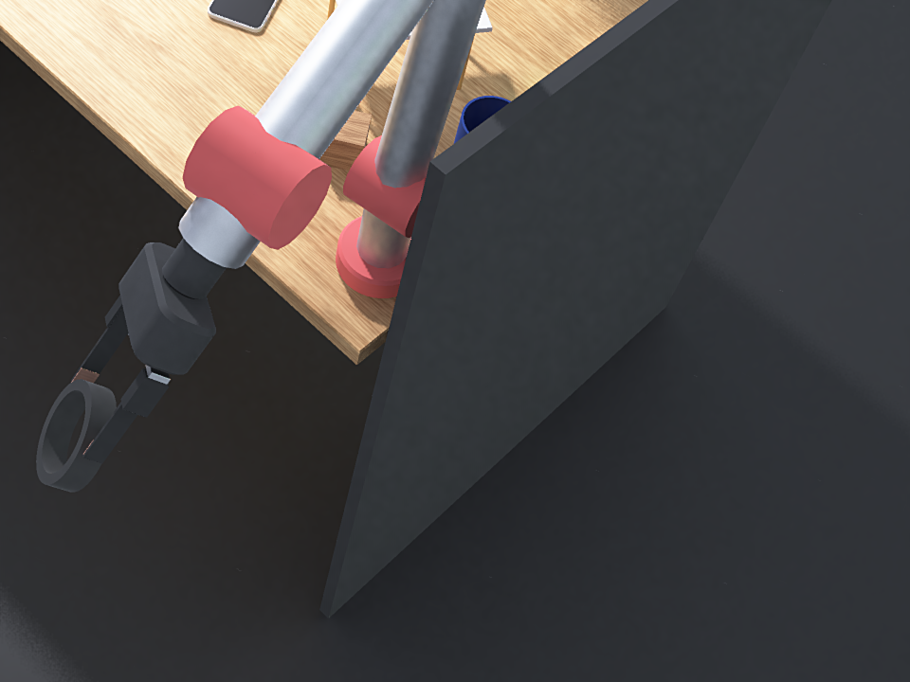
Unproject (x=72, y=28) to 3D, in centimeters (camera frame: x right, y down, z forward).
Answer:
(-49.5, -40.4, 183.3)

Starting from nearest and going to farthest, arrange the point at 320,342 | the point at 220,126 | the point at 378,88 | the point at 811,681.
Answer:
the point at 220,126 < the point at 378,88 < the point at 811,681 < the point at 320,342

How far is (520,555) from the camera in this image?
235.3 centimetres

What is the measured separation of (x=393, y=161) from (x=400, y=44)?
1.135ft

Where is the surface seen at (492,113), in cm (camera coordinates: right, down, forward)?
(4.7, -28.8, 179.0)

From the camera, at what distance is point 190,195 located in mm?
1725

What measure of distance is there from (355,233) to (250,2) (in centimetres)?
41.6

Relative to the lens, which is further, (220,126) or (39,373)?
(39,373)

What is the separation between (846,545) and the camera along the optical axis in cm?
247.0

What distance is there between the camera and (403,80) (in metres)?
1.453

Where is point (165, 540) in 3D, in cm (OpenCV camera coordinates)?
(-46.3, 31.9, 226.1)

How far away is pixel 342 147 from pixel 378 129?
0.315ft

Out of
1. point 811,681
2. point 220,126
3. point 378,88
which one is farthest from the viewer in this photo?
point 811,681

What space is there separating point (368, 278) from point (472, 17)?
394 mm

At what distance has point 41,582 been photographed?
2190mm

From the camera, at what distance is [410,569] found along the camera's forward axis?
7.566 feet

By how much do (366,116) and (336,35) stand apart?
0.621 m

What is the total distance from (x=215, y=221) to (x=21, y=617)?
1.251m

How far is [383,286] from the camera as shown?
166.7cm

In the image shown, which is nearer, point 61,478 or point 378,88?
point 61,478

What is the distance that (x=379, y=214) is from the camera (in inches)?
62.03

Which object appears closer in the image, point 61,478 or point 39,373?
point 61,478

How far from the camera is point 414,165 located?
1524 millimetres
